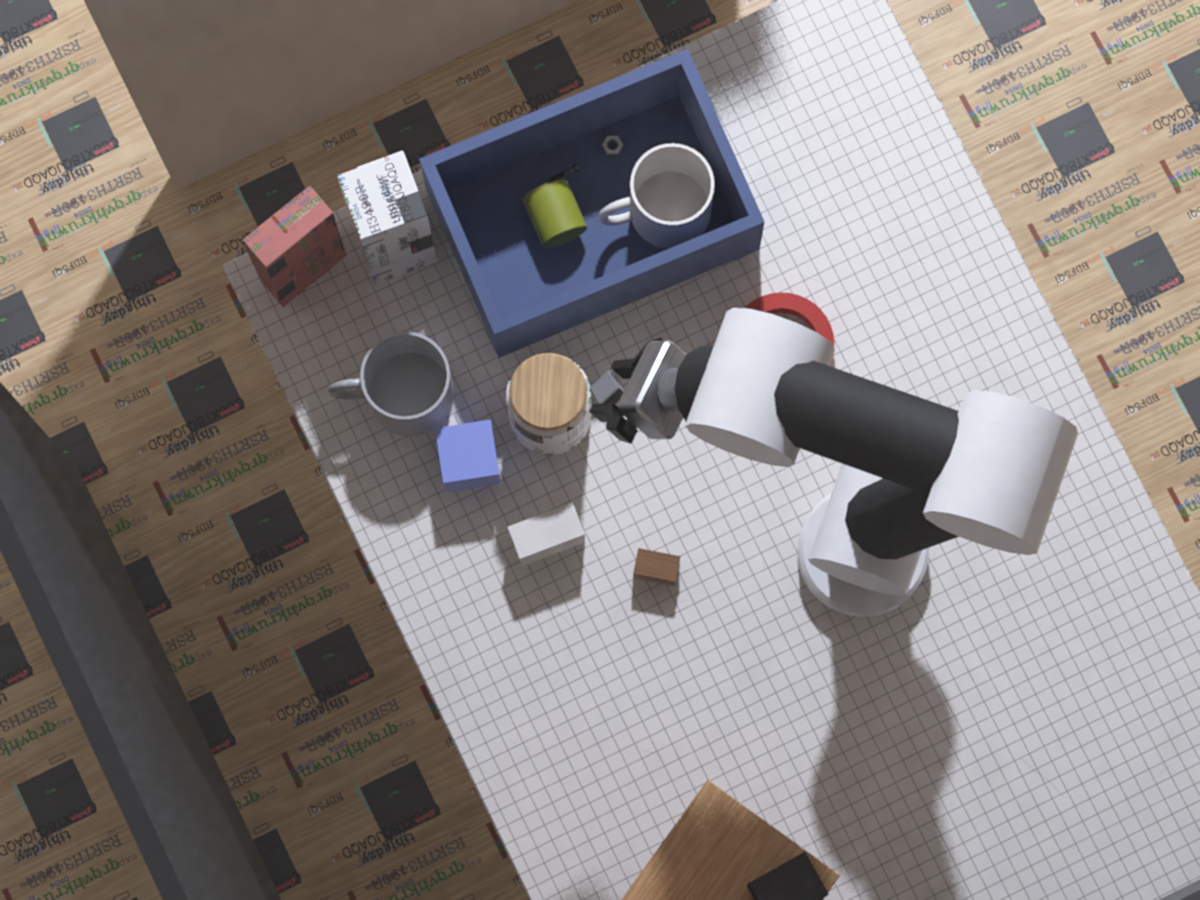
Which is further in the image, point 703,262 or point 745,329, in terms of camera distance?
point 703,262

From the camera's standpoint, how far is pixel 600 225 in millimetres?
3606

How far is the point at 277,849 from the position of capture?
4129 mm

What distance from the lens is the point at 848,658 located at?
11.563 ft

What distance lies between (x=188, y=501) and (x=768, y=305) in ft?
3.152

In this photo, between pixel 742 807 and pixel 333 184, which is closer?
pixel 742 807

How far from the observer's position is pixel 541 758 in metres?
3.507

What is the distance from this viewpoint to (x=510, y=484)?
3559 millimetres

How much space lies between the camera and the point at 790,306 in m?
3.568

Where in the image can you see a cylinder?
[554, 213]

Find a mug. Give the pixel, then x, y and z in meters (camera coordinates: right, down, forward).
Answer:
[403, 384], at (-0.206, -0.069, 3.574)

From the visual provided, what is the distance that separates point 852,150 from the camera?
3.623 meters

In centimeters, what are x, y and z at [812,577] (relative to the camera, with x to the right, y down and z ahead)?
(21.9, 13.1, 350.5)

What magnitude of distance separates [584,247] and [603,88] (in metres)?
0.183

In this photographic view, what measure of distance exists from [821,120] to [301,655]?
1010 millimetres

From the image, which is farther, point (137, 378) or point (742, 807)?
point (137, 378)

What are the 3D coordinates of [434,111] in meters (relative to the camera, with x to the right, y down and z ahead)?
(-0.209, -0.427, 4.296)

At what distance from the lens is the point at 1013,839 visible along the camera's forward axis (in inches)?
137.41

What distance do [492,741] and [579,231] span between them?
1.777 feet
